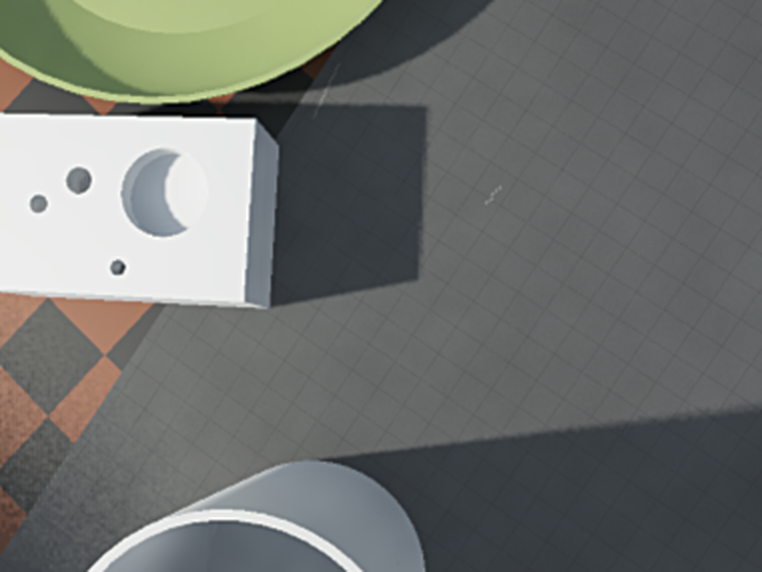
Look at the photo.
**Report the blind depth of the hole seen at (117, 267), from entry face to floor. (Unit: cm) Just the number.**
1

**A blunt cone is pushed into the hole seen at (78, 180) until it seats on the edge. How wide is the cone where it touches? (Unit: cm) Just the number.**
1

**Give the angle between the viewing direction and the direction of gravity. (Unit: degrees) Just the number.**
6

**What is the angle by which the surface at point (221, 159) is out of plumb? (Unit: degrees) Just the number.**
90

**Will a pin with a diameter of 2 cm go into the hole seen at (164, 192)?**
Yep

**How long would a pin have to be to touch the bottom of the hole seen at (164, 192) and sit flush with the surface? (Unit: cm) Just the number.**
1

